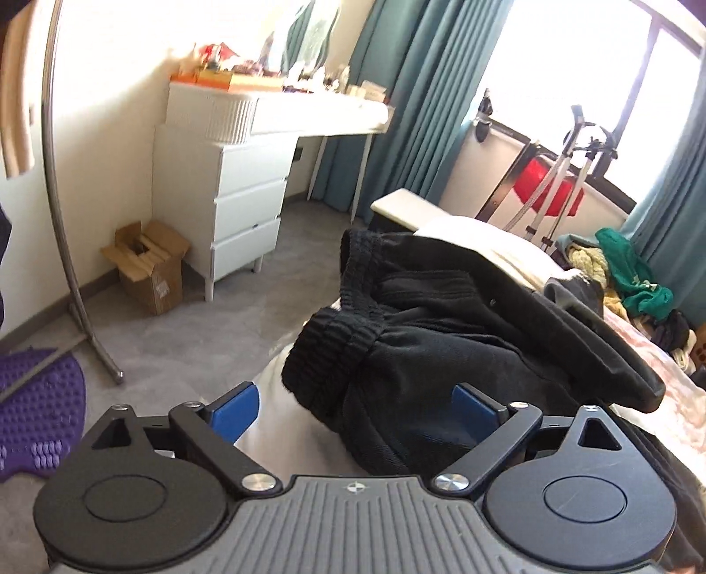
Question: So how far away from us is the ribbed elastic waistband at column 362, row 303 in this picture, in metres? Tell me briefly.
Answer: Somewhere near 0.402 m.

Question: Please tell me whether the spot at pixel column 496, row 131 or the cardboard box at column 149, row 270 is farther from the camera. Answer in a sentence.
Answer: The spot at pixel column 496, row 131 is the more distant one.

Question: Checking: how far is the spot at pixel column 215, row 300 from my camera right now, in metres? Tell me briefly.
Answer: Looks like 1.258 m.

